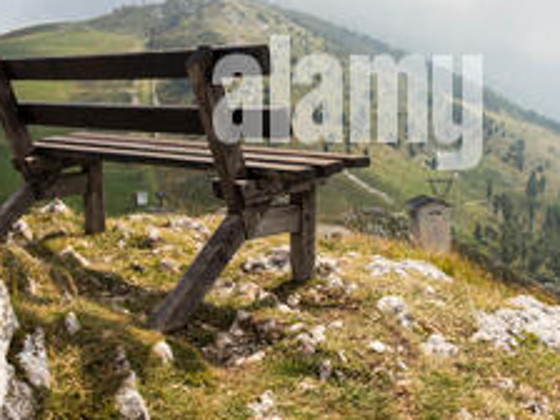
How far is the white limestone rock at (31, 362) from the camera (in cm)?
368.0
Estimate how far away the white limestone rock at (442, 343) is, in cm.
502.0
